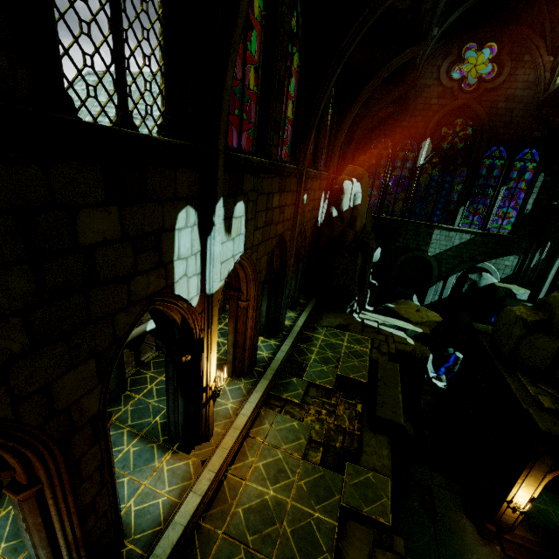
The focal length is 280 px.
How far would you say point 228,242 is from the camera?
248 inches

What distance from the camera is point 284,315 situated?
40.7ft

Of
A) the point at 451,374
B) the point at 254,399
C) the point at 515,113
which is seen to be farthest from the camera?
the point at 451,374

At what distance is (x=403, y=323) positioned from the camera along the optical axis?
51.0ft

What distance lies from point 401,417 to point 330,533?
420cm

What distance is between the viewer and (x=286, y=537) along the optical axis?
19.1 ft

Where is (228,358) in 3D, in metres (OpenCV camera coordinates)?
(-1.73, 2.68, 9.47)

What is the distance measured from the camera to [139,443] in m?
7.12

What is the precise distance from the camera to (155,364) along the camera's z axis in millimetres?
9898

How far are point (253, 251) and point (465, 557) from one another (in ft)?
53.1

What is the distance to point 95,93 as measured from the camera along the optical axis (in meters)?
3.16

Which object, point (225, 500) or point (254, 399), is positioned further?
point (254, 399)

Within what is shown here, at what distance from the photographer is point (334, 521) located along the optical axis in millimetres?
6195

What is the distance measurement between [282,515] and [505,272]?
27.2 m

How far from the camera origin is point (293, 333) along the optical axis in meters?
12.6

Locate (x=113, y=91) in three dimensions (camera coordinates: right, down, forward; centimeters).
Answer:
(-198, -226, 335)

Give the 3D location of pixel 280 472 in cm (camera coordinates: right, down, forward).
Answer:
(3, 489, 707)

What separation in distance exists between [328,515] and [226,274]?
5932mm

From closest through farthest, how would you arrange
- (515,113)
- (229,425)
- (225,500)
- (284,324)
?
(225,500)
(229,425)
(284,324)
(515,113)

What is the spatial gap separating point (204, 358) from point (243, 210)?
3.55m

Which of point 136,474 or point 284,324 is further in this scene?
point 284,324

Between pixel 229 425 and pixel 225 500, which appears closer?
pixel 225 500

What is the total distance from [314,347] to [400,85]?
57.7ft
